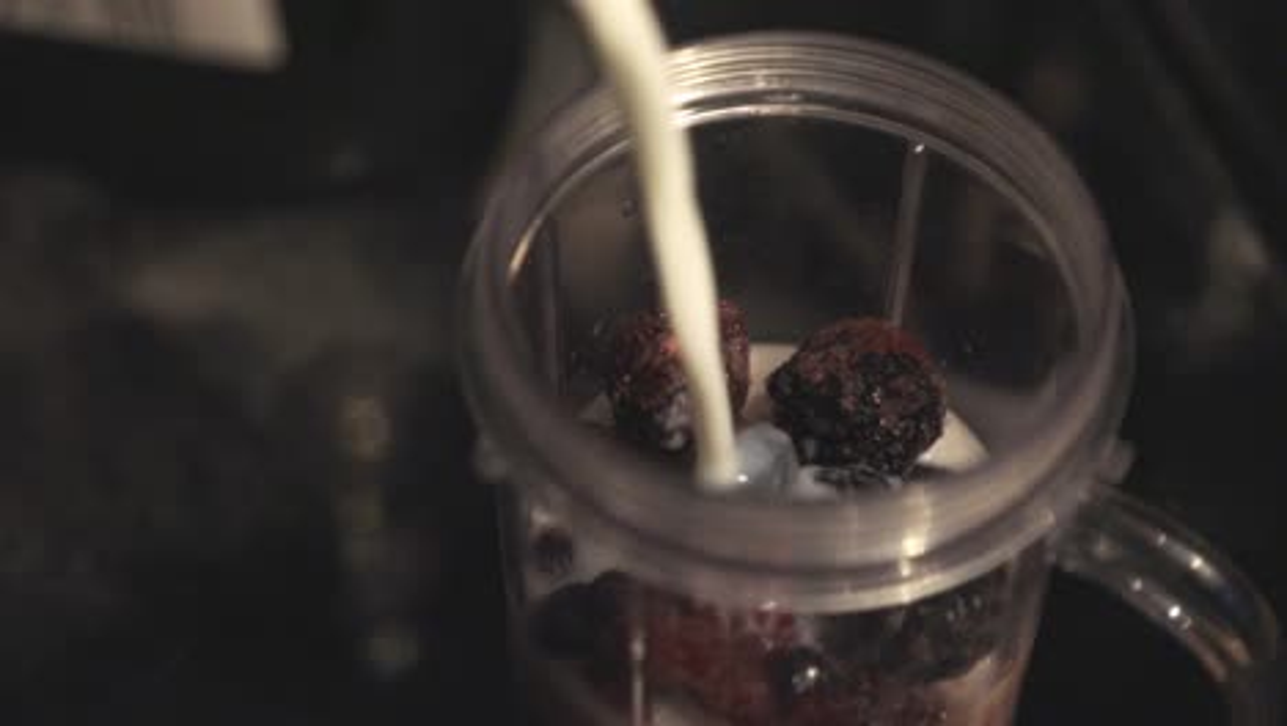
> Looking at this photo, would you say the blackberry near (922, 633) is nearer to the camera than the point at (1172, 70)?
Yes.
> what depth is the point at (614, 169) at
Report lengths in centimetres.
Somewhere near 40.2cm.
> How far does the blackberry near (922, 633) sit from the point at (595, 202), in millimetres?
Roughly 77mm.
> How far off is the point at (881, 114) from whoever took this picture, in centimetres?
40.2cm from the camera.
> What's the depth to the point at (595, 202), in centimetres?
Close to 40.8cm.
